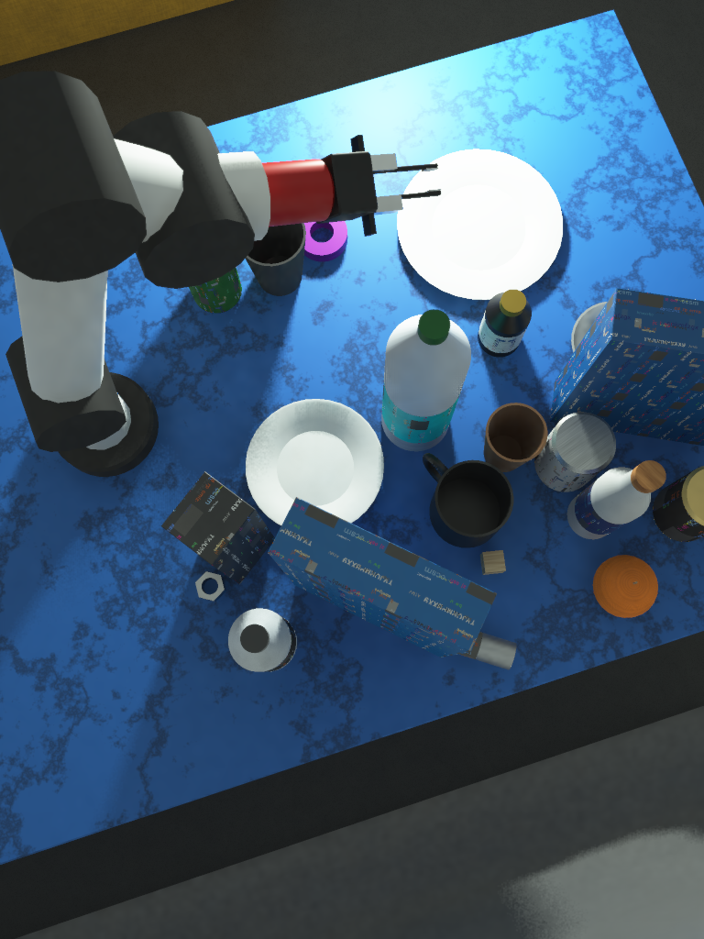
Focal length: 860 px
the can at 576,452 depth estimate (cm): 98.4
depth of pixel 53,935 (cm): 158.7
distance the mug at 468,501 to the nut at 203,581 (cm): 34.4
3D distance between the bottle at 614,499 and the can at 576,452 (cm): 8.8
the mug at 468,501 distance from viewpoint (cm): 108.1
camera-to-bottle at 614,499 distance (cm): 91.7
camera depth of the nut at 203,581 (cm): 105.1
